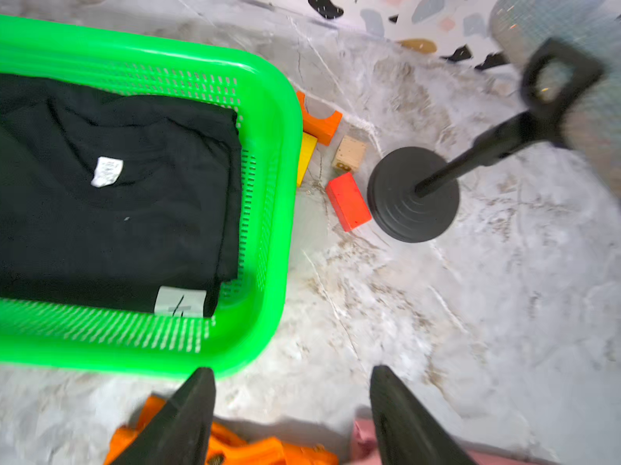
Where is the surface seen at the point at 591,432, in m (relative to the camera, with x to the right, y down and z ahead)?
(0.329, 0.220, 0.332)

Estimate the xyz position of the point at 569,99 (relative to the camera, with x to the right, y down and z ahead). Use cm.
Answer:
(12.4, -6.0, 13.4)

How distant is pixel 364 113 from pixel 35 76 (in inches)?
14.41

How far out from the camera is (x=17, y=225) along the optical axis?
0.248 m

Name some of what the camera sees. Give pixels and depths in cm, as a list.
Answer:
- black folded t-shirt (96,209): 26.4 cm

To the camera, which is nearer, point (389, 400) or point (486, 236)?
point (389, 400)

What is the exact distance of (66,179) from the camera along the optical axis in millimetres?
262

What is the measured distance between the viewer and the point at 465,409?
0.318m

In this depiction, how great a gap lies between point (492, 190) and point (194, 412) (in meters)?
0.398

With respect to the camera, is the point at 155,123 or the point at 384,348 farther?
the point at 384,348

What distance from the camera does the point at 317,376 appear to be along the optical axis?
0.995 ft

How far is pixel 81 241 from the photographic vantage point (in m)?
0.258

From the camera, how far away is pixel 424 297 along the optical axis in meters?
0.328

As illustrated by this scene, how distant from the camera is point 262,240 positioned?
0.875ft

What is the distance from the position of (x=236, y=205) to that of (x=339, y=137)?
155 millimetres

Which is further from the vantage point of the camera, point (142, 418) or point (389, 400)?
point (142, 418)

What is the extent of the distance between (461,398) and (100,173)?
18.72 inches

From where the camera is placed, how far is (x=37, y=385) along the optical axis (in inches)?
10.54
